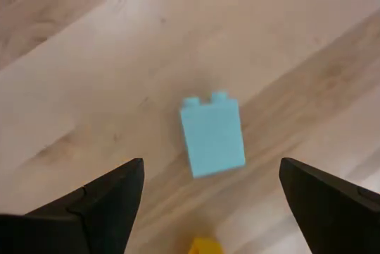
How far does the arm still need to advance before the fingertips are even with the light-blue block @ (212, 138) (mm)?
Approximately 19 millimeters
